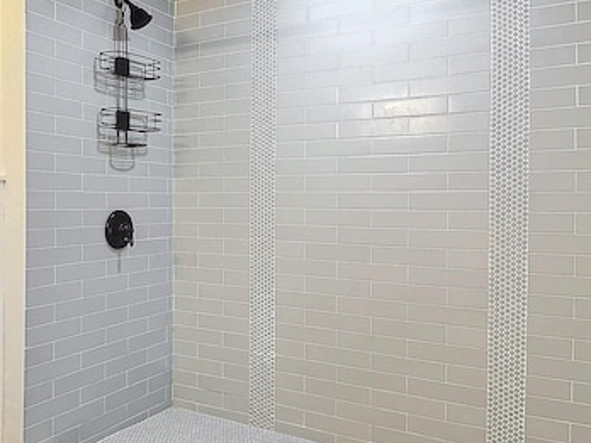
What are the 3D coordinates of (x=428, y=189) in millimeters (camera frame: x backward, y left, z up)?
(-2502, -553, 141)

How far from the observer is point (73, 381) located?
95.6 inches

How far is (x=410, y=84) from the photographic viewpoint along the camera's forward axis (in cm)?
251

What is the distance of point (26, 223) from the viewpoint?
7.06ft

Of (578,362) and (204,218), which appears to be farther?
(204,218)

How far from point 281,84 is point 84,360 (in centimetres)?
162

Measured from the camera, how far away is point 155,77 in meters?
2.83

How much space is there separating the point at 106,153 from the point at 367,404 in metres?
1.68

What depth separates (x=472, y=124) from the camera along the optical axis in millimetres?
2418

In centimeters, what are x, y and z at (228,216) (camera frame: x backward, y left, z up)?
(-290, 36, 3)

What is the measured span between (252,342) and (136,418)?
0.71 m

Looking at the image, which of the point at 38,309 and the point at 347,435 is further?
the point at 347,435

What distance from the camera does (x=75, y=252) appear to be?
242cm

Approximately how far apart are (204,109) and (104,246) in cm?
91

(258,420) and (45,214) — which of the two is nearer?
(45,214)

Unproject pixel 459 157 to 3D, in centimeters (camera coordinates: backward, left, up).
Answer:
(-244, -66, 27)

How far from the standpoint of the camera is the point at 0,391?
2.17 meters

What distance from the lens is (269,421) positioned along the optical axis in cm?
285

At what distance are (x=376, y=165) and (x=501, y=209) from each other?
539 millimetres

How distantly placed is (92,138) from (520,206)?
1.84m

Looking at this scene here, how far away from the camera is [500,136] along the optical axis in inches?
93.5
